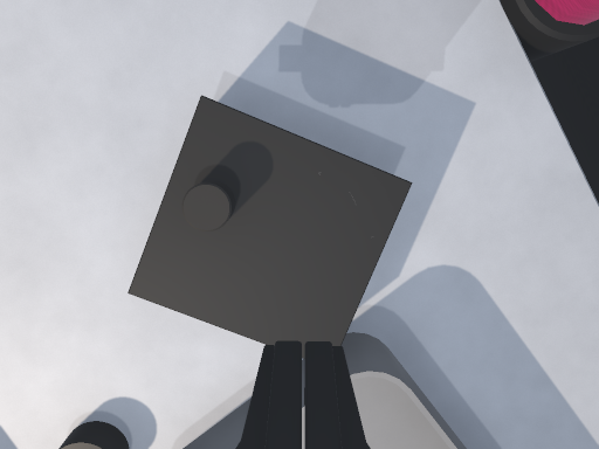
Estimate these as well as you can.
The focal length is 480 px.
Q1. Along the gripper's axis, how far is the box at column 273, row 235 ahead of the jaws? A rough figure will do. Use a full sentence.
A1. The box at column 273, row 235 lies ahead of the gripper tips, along the gripper axis, by 7 inches.

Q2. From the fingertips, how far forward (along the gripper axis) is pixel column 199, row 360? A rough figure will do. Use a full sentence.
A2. The gripper's remaining advance to be level with pixel column 199, row 360 is 8 inches.

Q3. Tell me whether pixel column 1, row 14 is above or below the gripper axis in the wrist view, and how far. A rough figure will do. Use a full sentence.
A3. Viewed through the wrist-mounted camera, pixel column 1, row 14 is displaced vertically from the gripper's boresight by 3 inches up.

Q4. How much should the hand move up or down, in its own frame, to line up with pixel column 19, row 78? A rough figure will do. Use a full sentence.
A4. On the wrist cam picture, pixel column 19, row 78 is away from where the fingers aim, vertically, by 2 inches up.

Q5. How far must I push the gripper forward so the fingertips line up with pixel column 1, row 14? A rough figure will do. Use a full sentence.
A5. The forward offset of pixel column 1, row 14 from the gripper's fingertips along the approach axis is 10 inches.

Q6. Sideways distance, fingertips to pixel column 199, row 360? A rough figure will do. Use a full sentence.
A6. I need to move sideways to line up with pixel column 199, row 360, and the move is 3 inches left.

